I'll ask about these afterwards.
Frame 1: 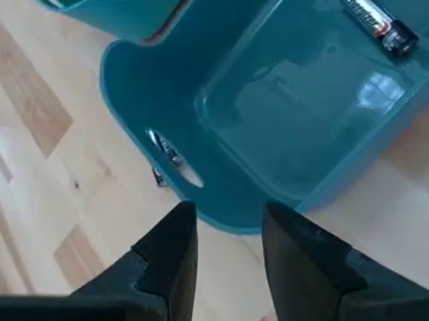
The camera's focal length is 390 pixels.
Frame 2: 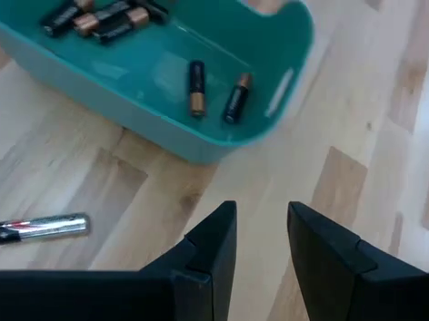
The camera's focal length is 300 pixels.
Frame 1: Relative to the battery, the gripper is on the left.
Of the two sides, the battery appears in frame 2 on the left.
